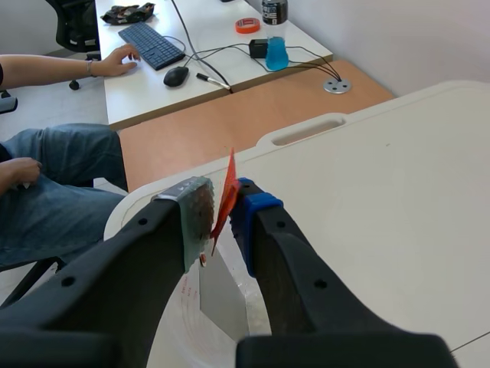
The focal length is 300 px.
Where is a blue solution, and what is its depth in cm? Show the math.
Pixel: (276, 59)
Endpoints: (267, 54), (286, 54)
Size in the image = 286 - 267 = 19 px
True size ~ 5.6 cm
Distance from the camera = focal length * true size / size in the image = 300 * 5.6 / 19 = 88.4 cm
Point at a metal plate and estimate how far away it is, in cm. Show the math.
Pixel: (332, 86)
Endpoints: (324, 86), (351, 86)
Size in the image = 351 - 324 = 27 px
True size ~ 7.1 cm
Distance from the camera = focal length * true size / size in the image = 300 * 7.1 / 27 = 78.9 cm
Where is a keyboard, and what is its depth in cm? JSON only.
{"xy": [158, 53], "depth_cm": 103.0}
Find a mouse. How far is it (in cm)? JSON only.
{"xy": [176, 76], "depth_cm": 89.9}
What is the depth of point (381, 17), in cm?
72.1
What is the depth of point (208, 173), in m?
0.359
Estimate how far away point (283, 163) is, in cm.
35.8
